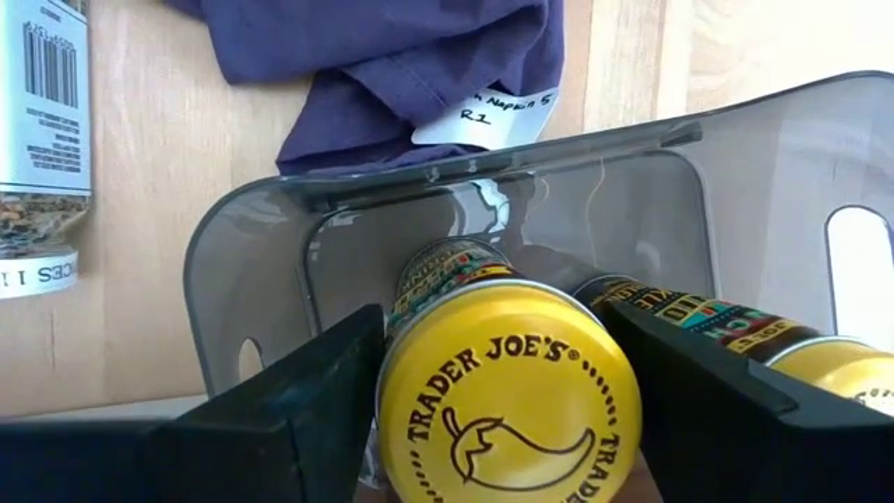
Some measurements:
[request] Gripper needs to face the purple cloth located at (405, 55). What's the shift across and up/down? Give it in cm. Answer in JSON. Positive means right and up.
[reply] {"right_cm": -2.3, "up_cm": 6.4}
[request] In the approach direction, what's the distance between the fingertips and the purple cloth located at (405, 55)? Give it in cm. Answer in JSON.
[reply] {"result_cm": 7.0}
